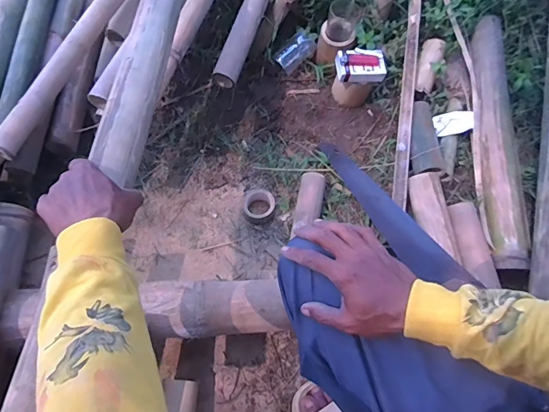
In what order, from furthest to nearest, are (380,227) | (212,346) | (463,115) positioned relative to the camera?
(463,115)
(380,227)
(212,346)

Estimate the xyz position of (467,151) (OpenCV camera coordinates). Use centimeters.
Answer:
(42.3, -11.9, 92.6)

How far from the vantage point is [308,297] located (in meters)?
0.50

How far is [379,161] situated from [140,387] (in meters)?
0.75

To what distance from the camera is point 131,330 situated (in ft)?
1.09

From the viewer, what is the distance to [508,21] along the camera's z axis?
98.6 centimetres

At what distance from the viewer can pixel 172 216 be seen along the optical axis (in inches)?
34.23

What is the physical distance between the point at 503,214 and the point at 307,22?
64.9 cm

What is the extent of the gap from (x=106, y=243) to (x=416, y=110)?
29.45 inches

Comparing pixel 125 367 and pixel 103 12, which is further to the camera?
pixel 103 12

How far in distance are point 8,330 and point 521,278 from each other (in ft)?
2.89

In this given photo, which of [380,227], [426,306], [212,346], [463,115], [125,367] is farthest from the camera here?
[463,115]

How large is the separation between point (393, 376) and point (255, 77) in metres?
0.76

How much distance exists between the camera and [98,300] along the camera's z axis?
1.091ft

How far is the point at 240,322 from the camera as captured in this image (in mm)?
681

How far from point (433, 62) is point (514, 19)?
22.8 cm

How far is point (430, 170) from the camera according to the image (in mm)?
860

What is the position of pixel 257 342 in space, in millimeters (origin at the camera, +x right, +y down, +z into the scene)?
(-33, 252, 765)

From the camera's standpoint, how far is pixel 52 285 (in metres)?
0.34

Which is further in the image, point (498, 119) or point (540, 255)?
point (498, 119)

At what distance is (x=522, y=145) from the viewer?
961mm

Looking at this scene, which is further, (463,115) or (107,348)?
(463,115)

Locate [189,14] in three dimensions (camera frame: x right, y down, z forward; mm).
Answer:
(-175, -394, 848)
